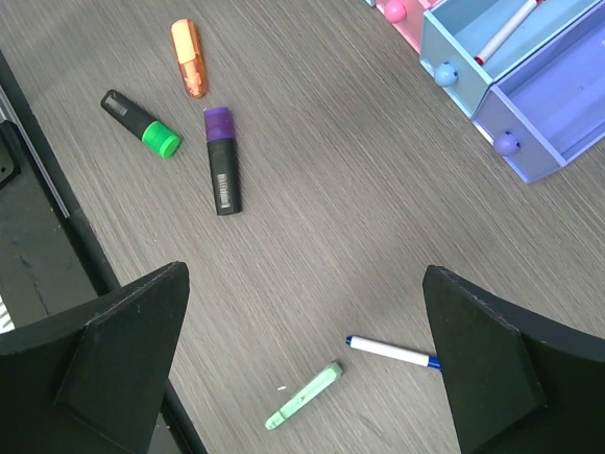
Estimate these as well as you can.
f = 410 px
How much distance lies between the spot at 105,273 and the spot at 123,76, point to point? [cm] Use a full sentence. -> Going straight from the spot at 105,273 to the spot at 123,76 covers 22 centimetres.
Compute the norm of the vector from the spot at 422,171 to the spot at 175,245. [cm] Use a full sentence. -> The distance of the spot at 422,171 from the spot at 175,245 is about 25 centimetres.
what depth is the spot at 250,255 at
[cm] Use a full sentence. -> The picture puts the spot at 250,255 at a depth of 39 centimetres.
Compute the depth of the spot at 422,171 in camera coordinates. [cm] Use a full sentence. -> The spot at 422,171 sits 36 centimetres from the camera.
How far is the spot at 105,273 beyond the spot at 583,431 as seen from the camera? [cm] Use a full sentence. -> Compared with the spot at 583,431, the spot at 105,273 is farther from the lens by 37 centimetres.
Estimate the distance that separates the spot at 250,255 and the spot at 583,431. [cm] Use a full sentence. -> The spot at 250,255 and the spot at 583,431 sit about 35 centimetres from each other.
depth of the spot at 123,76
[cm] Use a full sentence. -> Looking through the camera, the spot at 123,76 is about 45 centimetres away.
